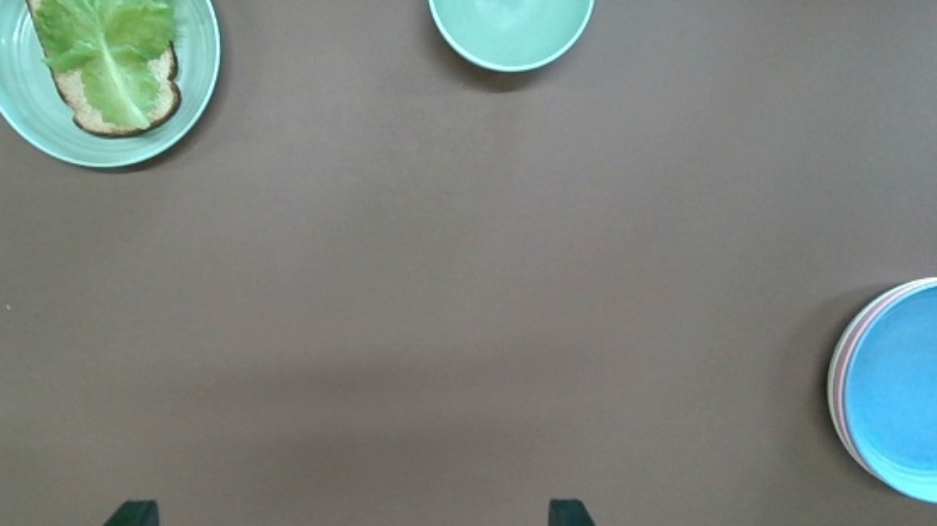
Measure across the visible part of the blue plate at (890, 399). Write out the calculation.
Actual size ≈ 15.7 cm
Edges: (891, 307), (891, 484)
Apparent size = 484 - 307 = 177 px
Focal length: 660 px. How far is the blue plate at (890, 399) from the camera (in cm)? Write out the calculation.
Distance = focal length · actual size / apparent size = 660 · 15.7 / 177 = 58.5 cm
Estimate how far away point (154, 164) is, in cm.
57.8
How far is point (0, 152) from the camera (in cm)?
57.4
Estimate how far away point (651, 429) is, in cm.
60.7
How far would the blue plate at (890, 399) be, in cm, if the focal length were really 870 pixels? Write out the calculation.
Distance = focal length · actual size / apparent size = 870 · 15.7 / 177 = 77.2 cm
